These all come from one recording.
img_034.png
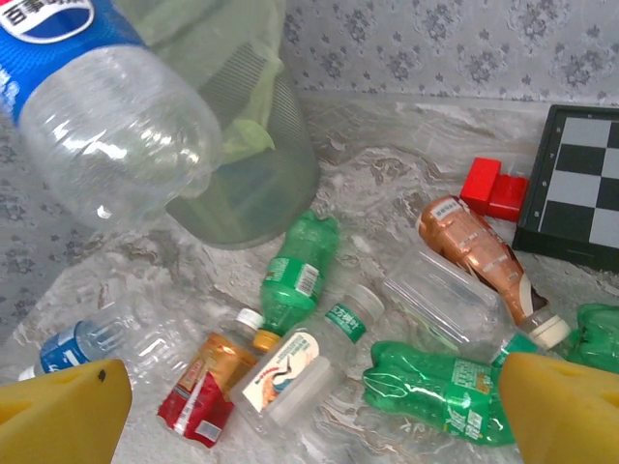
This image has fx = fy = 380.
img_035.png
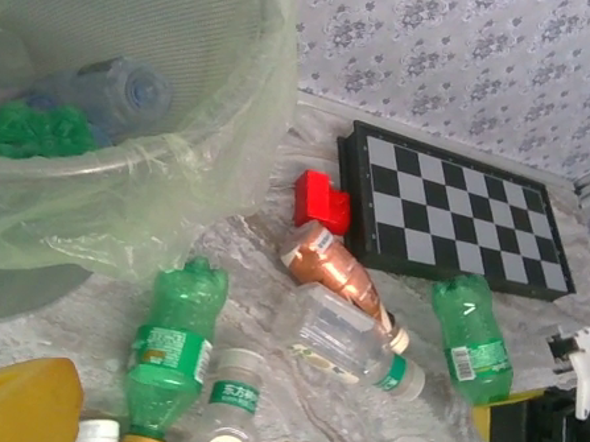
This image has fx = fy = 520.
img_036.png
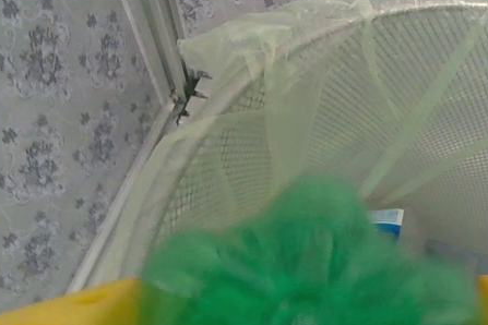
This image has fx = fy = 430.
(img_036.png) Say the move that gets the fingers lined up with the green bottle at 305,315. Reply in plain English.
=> Move 0.1 centimetres left and 0.8 centimetres down.
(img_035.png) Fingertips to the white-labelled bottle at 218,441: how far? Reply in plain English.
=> 33.4 centimetres, roughly.
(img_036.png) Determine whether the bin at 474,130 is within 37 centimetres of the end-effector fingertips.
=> yes
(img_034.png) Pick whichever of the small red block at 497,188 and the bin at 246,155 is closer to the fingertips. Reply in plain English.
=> The closer one is the bin.
